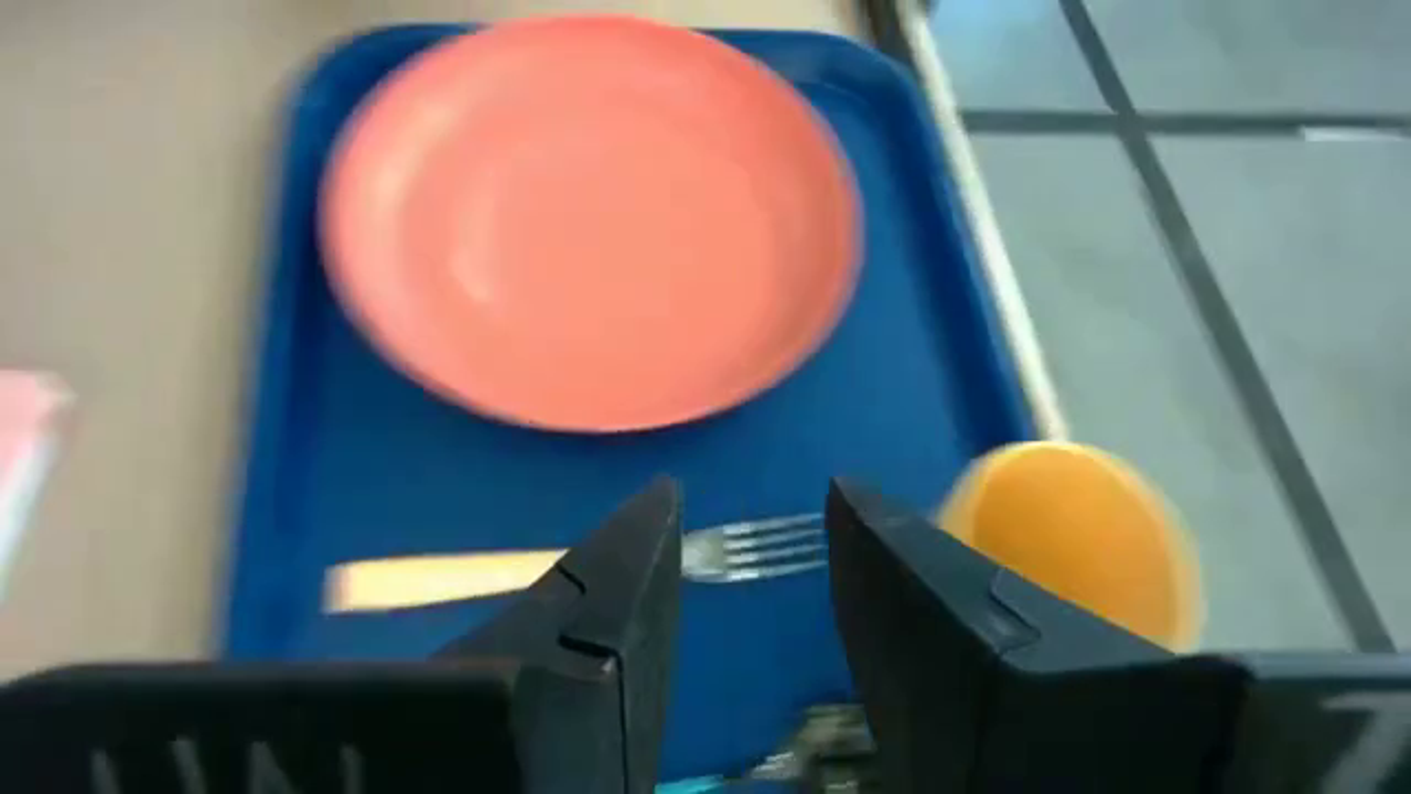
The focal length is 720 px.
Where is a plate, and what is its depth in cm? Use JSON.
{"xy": [589, 221], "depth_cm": 37.9}
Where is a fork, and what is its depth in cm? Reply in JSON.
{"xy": [772, 548], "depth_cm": 32.0}
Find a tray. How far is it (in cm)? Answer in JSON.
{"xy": [384, 475], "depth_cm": 31.2}
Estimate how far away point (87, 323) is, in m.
0.325
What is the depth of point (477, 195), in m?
0.375
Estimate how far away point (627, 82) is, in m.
0.400
